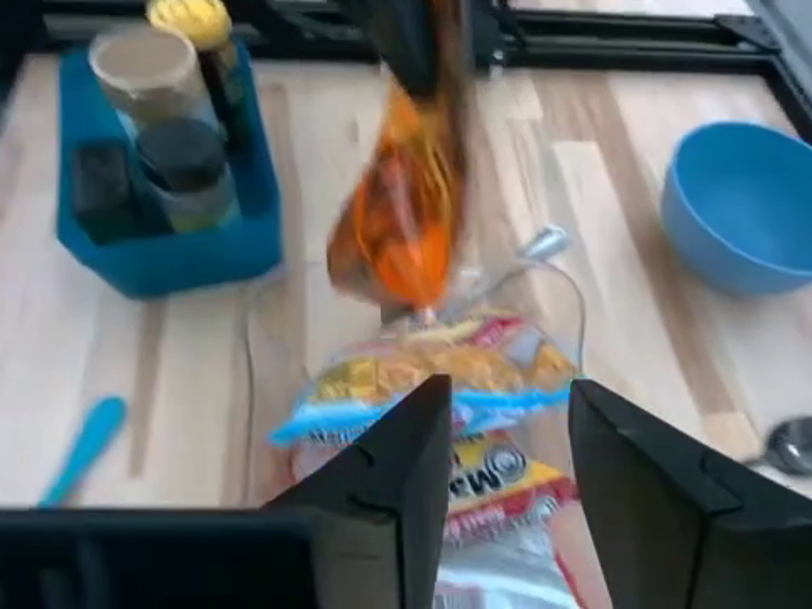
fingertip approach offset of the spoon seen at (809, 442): 211 mm
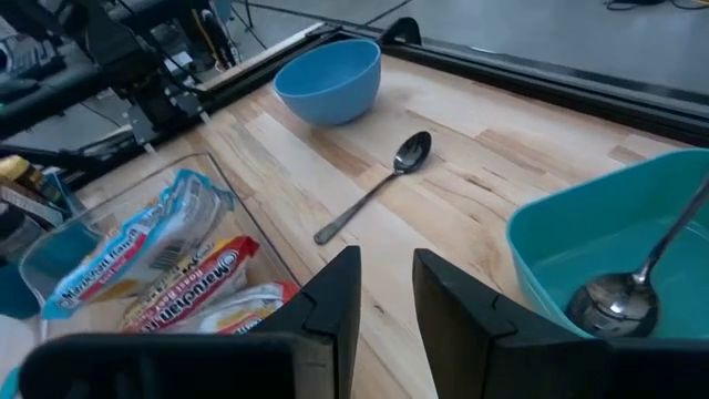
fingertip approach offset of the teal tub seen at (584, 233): 145 mm
